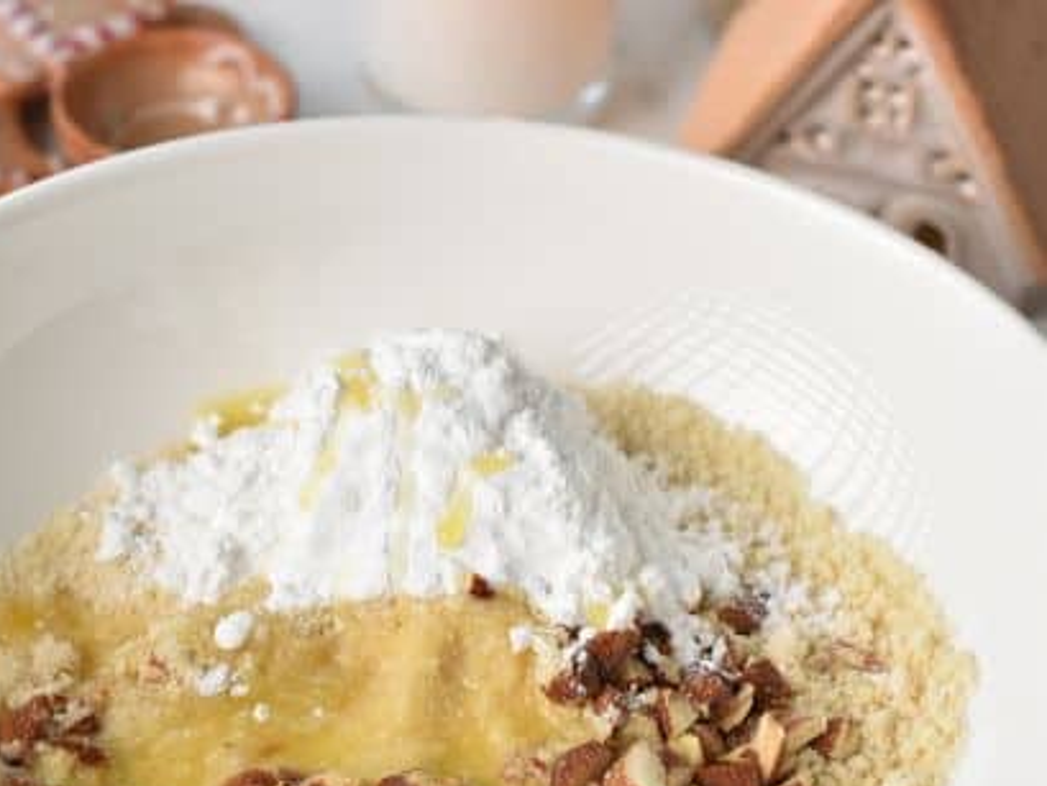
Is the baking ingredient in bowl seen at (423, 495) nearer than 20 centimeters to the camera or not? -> Nope
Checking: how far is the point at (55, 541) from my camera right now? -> About 51.7 centimeters from the camera.
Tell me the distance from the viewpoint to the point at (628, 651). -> I'd say 48.6 centimeters.
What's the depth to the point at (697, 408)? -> About 53.9 centimeters.
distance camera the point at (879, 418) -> That's 52.8 centimeters.
